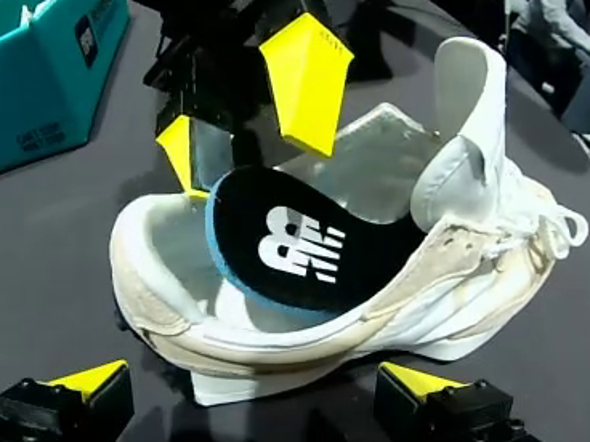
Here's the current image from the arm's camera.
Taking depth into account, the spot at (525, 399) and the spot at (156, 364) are 249 mm apart.
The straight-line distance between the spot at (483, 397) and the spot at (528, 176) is 309 mm.
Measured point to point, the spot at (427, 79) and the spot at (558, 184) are 200 mm apart.
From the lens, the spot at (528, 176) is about 289 mm away.
